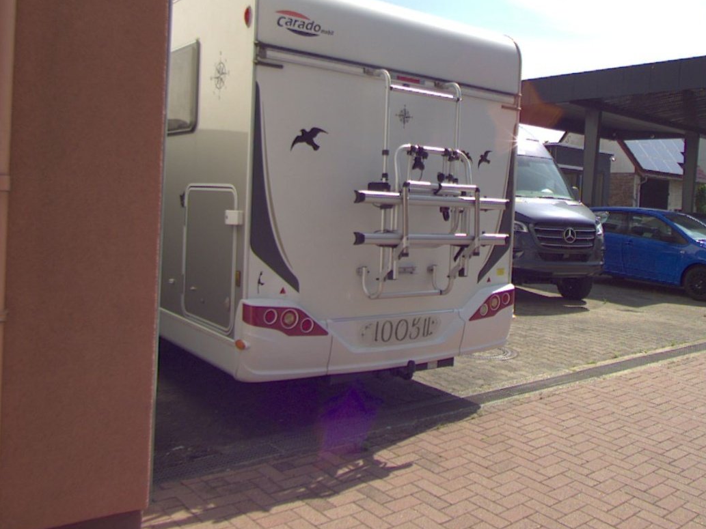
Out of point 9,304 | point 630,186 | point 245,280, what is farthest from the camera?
point 630,186

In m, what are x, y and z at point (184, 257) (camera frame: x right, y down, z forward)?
(-0.89, -0.04, 3.65)

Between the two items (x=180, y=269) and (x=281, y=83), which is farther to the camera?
(x=281, y=83)

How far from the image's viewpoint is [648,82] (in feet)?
44.4

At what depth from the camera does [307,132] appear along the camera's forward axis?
4058mm

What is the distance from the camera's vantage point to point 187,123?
365 cm

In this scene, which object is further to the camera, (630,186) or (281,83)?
(630,186)

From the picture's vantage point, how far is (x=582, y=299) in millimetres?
10561

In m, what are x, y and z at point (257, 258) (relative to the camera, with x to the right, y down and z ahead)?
(-0.55, -0.04, 3.95)

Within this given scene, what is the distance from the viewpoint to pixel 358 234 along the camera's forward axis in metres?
3.81

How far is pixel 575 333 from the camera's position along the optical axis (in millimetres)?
7676

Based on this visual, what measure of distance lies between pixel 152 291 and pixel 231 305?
1.48ft

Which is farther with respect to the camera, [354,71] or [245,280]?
[354,71]

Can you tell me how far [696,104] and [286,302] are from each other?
1624cm

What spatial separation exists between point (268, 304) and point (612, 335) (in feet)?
16.6

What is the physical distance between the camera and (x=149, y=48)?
11.4 feet

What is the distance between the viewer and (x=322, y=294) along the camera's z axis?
4202 millimetres

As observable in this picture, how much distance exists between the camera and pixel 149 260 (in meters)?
3.57

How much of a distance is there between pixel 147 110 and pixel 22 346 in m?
3.64

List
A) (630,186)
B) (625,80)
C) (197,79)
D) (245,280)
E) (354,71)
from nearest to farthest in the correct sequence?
(197,79) → (245,280) → (354,71) → (625,80) → (630,186)

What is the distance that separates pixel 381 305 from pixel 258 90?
1551 millimetres

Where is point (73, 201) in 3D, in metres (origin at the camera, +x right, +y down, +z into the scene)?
(-1.96, -0.43, 4.86)

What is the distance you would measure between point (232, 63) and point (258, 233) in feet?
3.04
